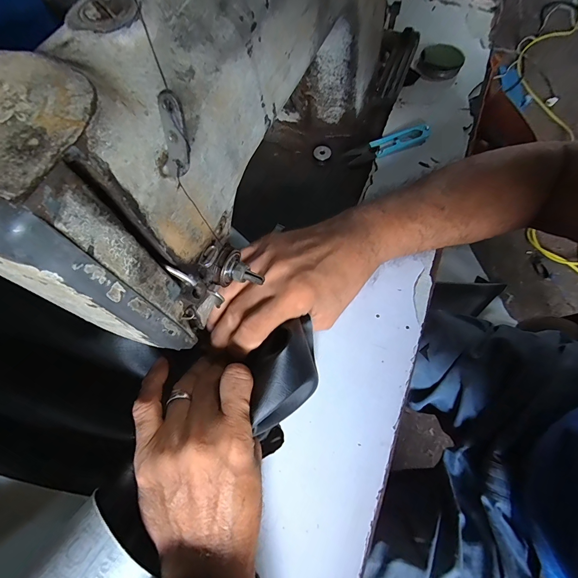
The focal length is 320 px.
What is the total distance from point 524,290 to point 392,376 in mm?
1064

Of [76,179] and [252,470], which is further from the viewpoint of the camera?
[252,470]

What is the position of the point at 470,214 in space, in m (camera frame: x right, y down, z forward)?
(0.164, -0.067, 0.289)

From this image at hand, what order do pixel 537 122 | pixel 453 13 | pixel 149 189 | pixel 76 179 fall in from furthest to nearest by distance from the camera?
pixel 537 122, pixel 453 13, pixel 149 189, pixel 76 179

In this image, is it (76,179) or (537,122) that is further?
(537,122)

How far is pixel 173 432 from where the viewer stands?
0.208 metres

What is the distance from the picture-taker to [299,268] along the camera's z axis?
0.779 ft

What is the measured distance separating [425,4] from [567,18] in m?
1.810

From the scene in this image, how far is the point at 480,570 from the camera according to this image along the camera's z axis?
0.381 metres

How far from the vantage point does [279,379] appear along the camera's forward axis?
22.1cm

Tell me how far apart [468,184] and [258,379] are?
0.250m

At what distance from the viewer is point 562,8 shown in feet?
5.029

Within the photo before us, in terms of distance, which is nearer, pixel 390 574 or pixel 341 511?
pixel 341 511

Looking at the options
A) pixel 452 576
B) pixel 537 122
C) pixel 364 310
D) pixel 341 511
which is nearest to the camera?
pixel 341 511

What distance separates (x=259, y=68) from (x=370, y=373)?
23.9cm

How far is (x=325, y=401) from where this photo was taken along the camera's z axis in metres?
0.276

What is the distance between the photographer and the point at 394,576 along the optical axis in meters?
0.375

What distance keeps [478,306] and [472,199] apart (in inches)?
35.18

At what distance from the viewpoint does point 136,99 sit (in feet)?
0.341

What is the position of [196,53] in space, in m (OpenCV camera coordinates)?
(-0.034, -0.087, 0.118)

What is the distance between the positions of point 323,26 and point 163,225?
0.180 m

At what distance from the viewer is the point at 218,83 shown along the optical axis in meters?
0.127

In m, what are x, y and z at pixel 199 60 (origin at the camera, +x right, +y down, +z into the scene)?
(-0.033, -0.084, 0.118)
